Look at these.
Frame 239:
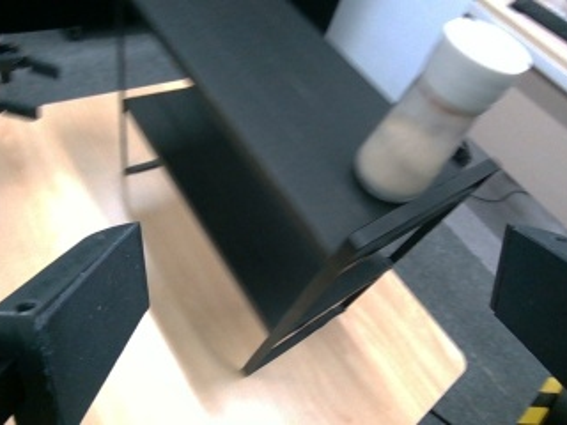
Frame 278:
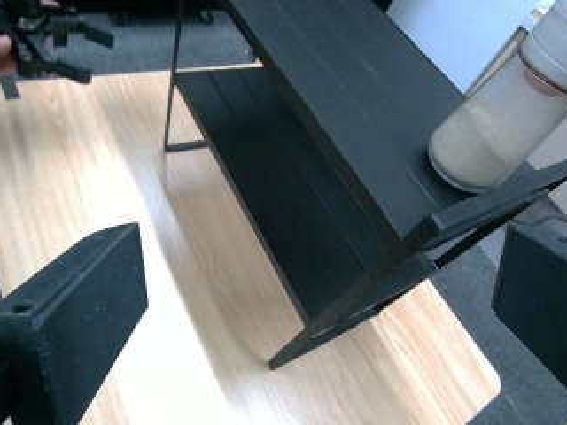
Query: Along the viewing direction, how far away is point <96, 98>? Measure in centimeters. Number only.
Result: 71.9
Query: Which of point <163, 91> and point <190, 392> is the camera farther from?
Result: point <163, 91>
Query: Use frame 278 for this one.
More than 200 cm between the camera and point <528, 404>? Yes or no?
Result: no
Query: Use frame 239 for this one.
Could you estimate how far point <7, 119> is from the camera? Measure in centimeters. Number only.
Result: 69.1
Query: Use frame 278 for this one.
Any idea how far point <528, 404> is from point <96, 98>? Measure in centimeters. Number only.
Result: 177.0
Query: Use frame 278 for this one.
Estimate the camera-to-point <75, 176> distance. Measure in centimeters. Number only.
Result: 61.7
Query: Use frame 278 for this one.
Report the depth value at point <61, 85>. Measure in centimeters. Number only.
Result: 70.8
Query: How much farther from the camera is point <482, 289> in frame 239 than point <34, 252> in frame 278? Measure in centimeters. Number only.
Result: 123.9
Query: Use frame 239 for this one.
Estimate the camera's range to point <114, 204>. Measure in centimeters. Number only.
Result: 66.2
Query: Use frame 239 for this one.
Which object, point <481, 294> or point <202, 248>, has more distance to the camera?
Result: point <481, 294>
